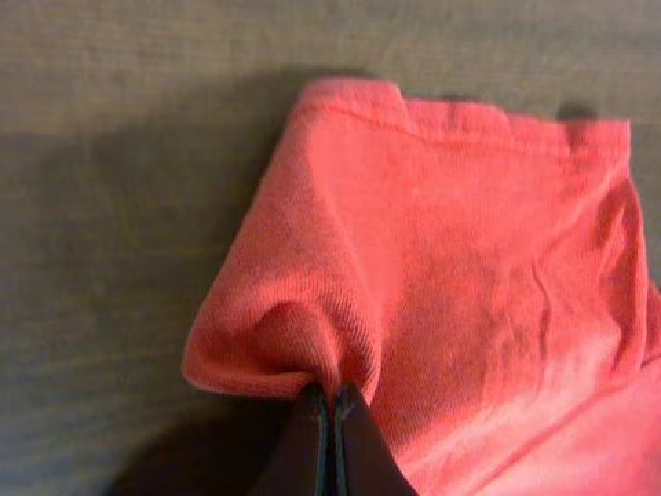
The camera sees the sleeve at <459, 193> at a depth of 15.6 centimetres.
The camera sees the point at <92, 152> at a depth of 12.0 centimetres.
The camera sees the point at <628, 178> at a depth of 18.1 centimetres.
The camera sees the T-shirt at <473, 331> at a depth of 15.2 centimetres.
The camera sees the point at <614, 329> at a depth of 17.8 centimetres.
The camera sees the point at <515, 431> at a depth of 16.2 centimetres.
